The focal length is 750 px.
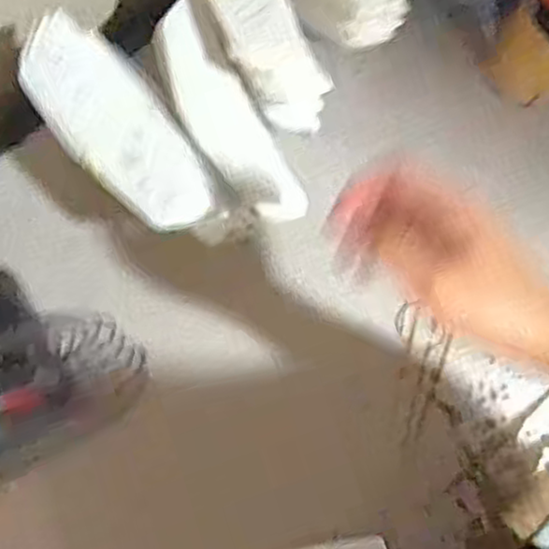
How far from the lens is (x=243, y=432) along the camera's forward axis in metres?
0.651

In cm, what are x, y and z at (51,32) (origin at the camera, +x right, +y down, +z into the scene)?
(-16.2, -17.7, 53.6)

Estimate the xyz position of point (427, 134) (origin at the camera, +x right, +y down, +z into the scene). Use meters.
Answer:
(0.143, -0.131, 0.694)

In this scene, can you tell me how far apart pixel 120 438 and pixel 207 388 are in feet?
0.275

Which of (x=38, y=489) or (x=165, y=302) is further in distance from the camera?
(x=165, y=302)

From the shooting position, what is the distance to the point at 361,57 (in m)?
0.669

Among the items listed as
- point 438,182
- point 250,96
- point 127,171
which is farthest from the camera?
point 438,182

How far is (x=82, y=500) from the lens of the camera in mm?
596

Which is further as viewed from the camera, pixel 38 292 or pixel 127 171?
pixel 38 292

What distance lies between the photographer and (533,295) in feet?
1.289

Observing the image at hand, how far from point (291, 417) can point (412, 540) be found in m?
0.139

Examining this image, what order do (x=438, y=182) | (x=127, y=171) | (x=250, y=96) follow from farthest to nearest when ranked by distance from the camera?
(x=438, y=182), (x=250, y=96), (x=127, y=171)

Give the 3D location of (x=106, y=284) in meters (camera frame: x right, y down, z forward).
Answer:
(-0.145, 0.008, 0.640)

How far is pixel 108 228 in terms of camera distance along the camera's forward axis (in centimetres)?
64.4

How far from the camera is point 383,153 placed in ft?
2.307

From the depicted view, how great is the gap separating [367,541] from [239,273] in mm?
242

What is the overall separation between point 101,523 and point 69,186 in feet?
0.919

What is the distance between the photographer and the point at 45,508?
1.900 feet

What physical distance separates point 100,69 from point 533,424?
44.4 cm

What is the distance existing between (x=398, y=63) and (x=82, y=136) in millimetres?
301

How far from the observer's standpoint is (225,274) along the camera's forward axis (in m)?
0.653

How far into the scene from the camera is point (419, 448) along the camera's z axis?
2.059 ft

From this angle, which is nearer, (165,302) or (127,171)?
(127,171)
